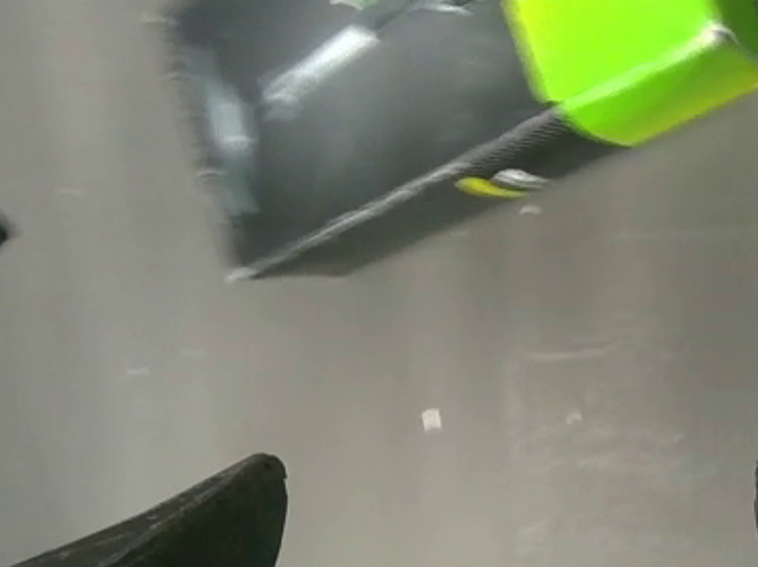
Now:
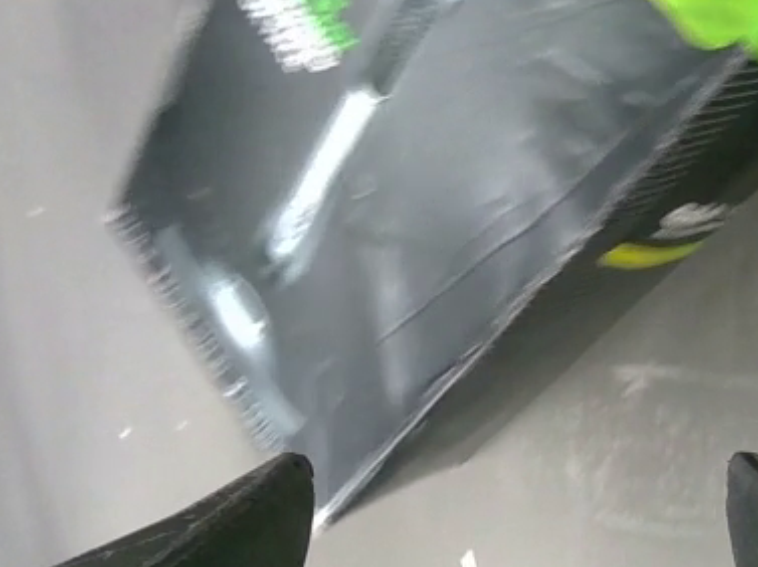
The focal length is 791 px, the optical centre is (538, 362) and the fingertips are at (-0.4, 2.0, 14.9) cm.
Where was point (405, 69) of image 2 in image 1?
[390, 31]
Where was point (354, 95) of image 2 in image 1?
[355, 29]
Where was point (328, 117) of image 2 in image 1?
[333, 34]
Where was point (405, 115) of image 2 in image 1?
[380, 57]
